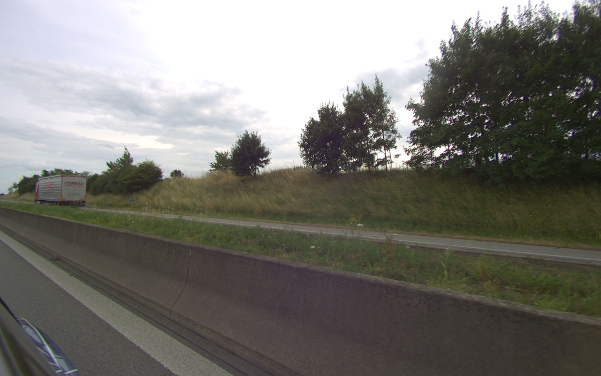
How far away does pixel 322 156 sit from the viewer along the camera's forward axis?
27.6 metres

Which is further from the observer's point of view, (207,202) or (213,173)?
(213,173)

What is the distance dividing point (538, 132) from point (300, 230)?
46.7 ft

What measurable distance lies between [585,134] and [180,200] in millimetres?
37373

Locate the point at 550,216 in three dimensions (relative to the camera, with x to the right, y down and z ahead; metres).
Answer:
(11.92, 1.31, 15.28)

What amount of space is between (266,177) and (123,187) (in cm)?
3209

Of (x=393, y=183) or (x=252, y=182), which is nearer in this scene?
(x=393, y=183)

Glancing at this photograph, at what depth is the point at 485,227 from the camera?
1641cm

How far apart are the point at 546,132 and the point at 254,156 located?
25403mm

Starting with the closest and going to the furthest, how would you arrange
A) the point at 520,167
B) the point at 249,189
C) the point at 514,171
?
the point at 520,167 < the point at 514,171 < the point at 249,189

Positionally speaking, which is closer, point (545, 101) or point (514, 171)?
point (545, 101)

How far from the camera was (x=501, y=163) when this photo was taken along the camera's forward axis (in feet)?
62.2

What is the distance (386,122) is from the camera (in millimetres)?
23922

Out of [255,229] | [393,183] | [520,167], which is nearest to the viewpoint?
[255,229]

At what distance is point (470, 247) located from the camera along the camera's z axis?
10796 millimetres

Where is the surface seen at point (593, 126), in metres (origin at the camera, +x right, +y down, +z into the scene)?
(16.90, -3.43, 18.49)

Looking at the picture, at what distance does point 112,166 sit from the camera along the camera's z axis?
67.7m

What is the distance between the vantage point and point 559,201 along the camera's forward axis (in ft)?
53.5

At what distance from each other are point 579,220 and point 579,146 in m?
3.84

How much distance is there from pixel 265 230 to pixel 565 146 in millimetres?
16397

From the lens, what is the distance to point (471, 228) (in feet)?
54.8

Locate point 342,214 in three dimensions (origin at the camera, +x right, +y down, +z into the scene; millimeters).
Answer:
(2935, 1825, 22128)

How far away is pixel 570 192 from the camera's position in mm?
16847
